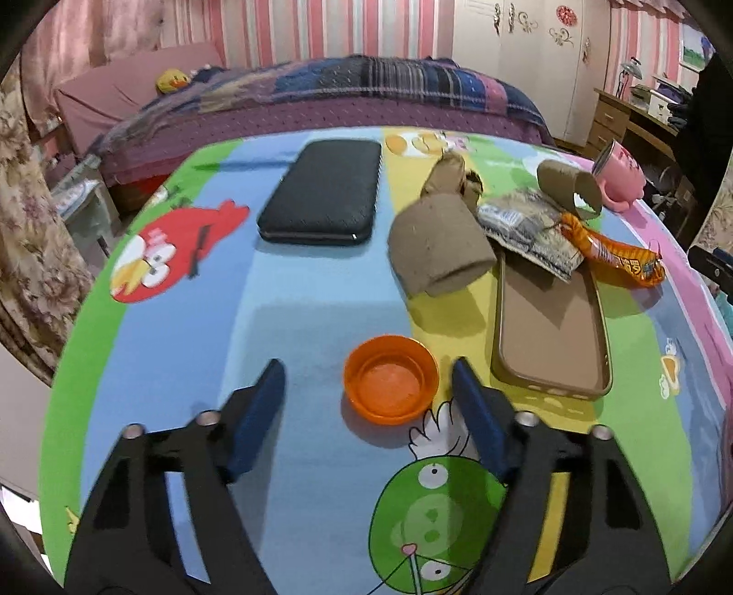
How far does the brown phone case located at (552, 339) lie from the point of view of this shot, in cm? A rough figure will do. 13cm.
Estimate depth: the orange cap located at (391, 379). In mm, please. 120mm.
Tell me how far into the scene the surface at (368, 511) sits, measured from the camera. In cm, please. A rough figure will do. 9cm.
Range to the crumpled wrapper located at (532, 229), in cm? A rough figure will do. 16cm.
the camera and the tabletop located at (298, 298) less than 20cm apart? Yes.
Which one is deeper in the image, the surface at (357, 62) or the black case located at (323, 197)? The surface at (357, 62).
